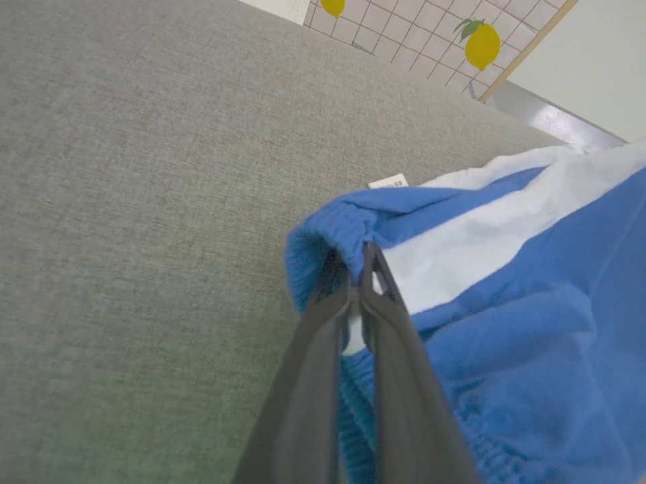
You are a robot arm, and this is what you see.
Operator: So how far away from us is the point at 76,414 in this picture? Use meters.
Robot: Looks like 0.103 m.
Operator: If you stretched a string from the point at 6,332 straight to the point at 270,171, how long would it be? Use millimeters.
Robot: Estimated: 113 mm.
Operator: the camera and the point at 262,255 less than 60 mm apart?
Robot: no
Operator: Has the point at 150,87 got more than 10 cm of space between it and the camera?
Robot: yes
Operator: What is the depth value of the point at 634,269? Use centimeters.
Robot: 19.0 cm or so.
